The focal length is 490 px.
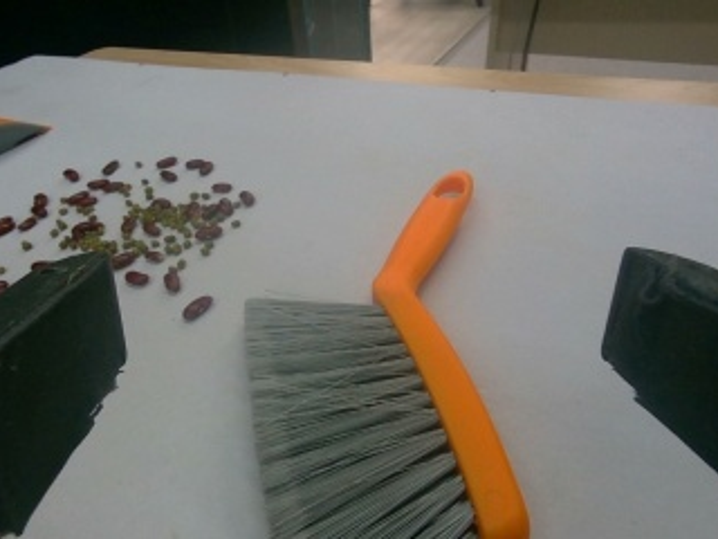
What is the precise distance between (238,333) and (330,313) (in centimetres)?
4.5

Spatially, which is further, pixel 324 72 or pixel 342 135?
pixel 324 72

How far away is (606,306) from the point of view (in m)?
0.223

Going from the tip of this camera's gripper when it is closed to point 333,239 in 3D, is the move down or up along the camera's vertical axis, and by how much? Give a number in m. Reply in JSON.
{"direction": "up", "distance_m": 0.023}

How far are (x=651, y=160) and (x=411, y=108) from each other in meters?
0.175

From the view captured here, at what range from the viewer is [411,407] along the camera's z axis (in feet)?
0.578

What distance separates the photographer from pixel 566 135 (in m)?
0.346

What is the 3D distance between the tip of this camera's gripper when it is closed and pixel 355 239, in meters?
0.161

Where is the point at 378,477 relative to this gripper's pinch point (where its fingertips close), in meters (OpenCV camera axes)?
(0.005, 0.061, 0.046)

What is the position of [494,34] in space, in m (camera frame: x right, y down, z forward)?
(0.403, -0.700, 1.478)

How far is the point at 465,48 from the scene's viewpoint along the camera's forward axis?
256.2 centimetres

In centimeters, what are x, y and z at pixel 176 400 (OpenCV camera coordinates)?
(-7.6, 5.4, 19.6)

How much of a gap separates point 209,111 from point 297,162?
0.460 feet

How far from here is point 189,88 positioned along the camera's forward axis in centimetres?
47.6

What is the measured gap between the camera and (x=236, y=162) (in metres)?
0.351

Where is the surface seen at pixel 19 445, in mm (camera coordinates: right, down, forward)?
(-42, 22, 57)

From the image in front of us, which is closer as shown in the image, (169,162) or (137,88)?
(169,162)

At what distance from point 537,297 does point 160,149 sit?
0.302m

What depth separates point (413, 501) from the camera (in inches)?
6.09

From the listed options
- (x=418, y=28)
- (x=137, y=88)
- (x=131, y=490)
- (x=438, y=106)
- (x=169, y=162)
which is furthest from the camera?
(x=418, y=28)

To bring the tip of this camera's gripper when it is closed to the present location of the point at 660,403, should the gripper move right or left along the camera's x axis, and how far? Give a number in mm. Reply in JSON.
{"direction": "right", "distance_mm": 46}

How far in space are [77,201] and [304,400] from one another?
0.243 m

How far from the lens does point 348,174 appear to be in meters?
0.327

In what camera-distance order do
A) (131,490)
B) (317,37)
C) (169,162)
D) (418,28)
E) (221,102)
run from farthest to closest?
(418,28), (317,37), (221,102), (169,162), (131,490)

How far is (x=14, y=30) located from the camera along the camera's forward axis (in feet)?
3.253

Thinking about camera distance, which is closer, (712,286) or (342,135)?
(712,286)

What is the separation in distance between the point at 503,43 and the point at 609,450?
153.4cm
